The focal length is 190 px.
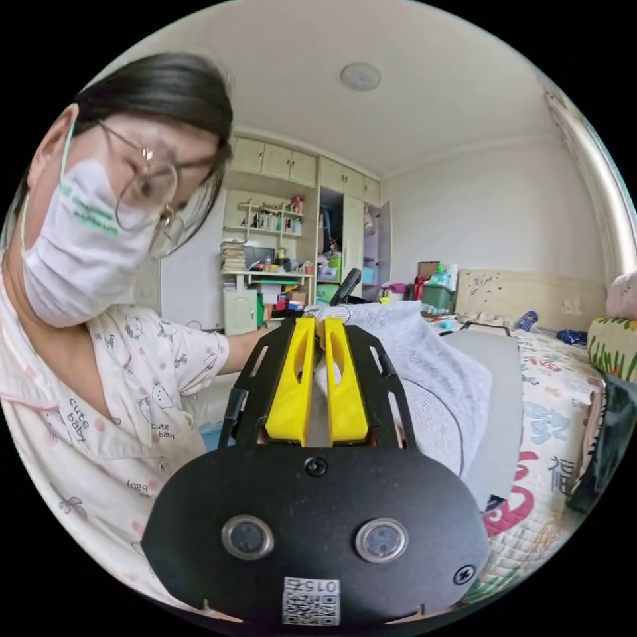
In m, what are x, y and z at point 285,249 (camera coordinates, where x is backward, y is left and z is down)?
(-3.357, 0.616, -1.364)

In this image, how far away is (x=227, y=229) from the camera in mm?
2928

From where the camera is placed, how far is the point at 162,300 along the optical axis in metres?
2.607

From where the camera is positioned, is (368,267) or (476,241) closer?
(476,241)

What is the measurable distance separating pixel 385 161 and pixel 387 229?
58.68 inches

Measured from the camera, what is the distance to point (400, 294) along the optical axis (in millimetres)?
2980

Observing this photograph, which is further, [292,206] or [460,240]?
[292,206]

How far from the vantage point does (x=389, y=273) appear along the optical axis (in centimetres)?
353.5

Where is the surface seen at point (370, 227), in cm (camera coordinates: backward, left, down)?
(-368.2, -114.6, -206.0)

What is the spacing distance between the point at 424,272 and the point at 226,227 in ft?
11.911

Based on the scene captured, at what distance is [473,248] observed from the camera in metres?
2.155

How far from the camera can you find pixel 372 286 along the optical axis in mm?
3937

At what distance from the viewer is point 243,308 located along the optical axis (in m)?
2.688

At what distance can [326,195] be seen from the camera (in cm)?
312.7

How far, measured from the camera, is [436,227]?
2.621 m

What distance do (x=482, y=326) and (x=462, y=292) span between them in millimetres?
891

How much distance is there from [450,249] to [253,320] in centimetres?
340.7

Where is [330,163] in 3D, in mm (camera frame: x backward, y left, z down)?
(-2846, -232, -3056)

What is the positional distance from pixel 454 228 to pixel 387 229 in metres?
1.394

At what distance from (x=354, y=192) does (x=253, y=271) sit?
2.570 meters

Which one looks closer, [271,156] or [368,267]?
[271,156]
